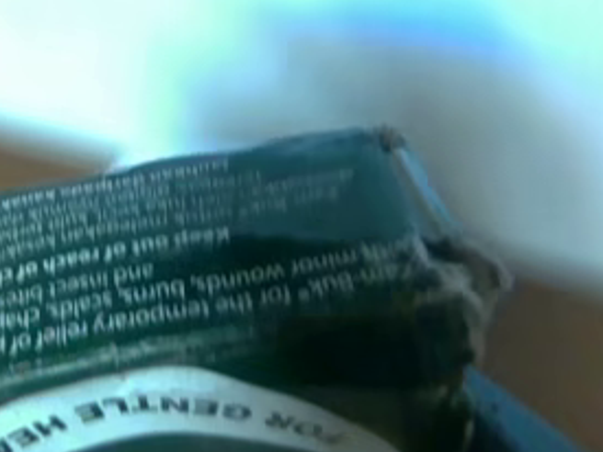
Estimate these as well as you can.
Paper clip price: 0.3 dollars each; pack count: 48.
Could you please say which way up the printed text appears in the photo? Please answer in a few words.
Upside down

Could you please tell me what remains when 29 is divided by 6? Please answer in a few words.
A remainder of 5

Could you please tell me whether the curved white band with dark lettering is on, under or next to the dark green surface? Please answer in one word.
On

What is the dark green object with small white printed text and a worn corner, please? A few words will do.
A Zam-Buk box

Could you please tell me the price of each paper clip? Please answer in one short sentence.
Each paper clip costs 0.3 dollars.

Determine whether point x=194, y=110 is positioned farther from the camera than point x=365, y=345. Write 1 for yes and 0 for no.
1

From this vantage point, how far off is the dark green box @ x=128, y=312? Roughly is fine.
58 millimeters

